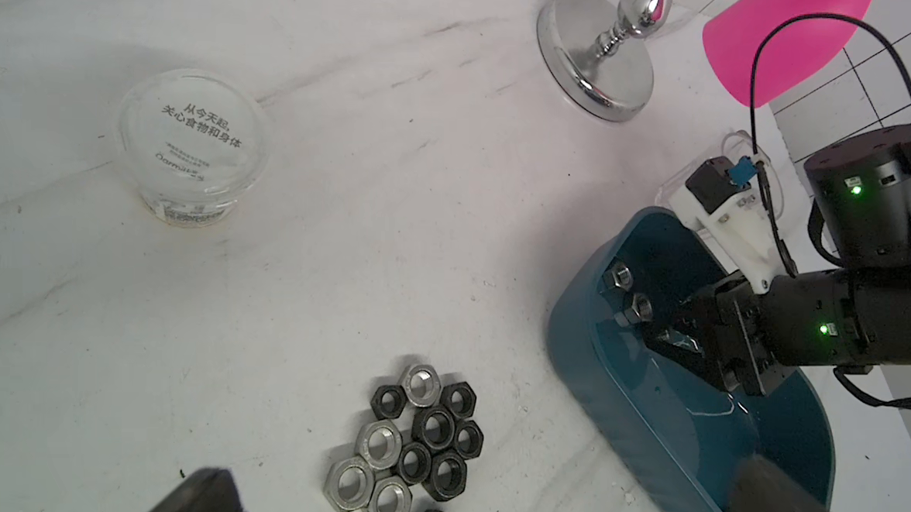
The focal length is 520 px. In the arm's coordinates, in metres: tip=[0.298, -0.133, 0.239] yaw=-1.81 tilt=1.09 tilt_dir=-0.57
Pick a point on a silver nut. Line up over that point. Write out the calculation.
Silver nut: pixel (348, 482)
Going straight down, the gripper lands at: (236, 502)
Gap right in the picture: about 0.057 m
Gap up in the picture: about 0.009 m
Picture right, in the arm's axes = (cos(yaw), sin(yaw)) = (cos(-1.81), sin(-1.81)) = (-0.237, -0.972)
Picture up, in the arm's axes = (-sin(yaw), cos(yaw)) = (0.972, -0.237)
Move = gap right * picture right + gap up * picture up = 0.057 * (-0.237, -0.972) + 0.009 * (0.972, -0.237) = (-0.005, -0.058) m
Target = tip + move = (0.298, -0.133) + (-0.005, -0.058) = (0.293, -0.191) m
Length of the move = sqrt((-0.005)^2 + (-0.058)^2) = 0.058 m
Lined up before moving (within 0.02 m)? 0.058 >= 0.02, so no
